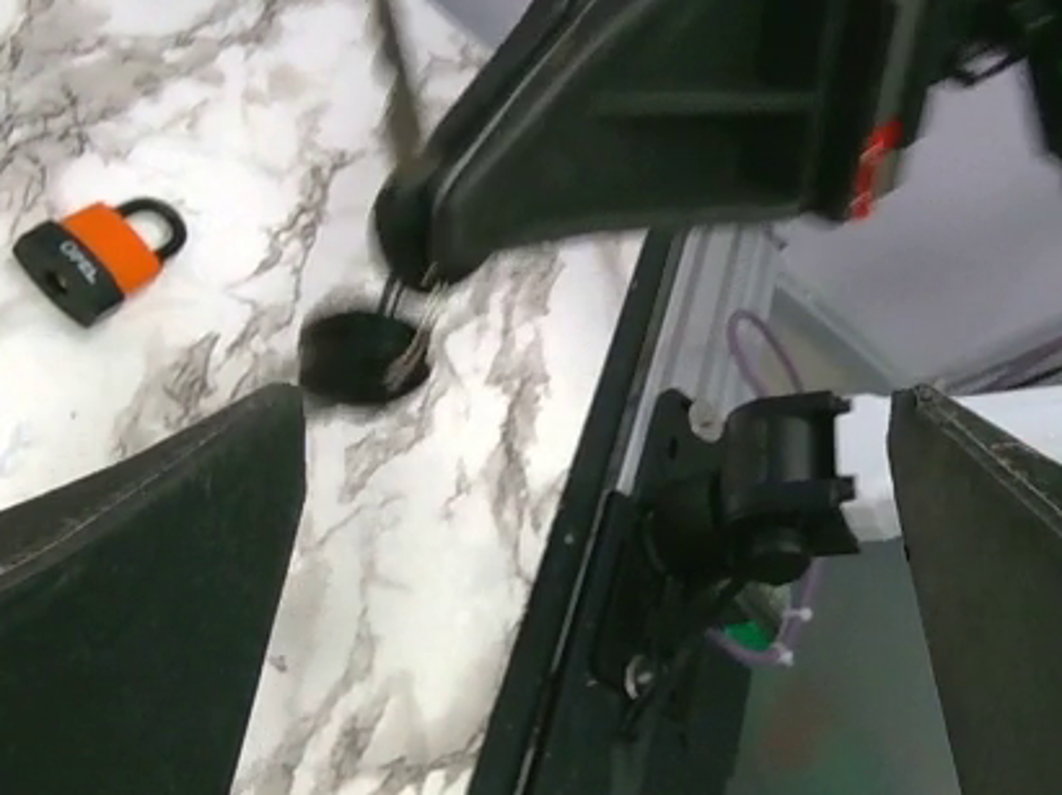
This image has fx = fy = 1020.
the padlock at <91, 257> physical width: 1.7 in
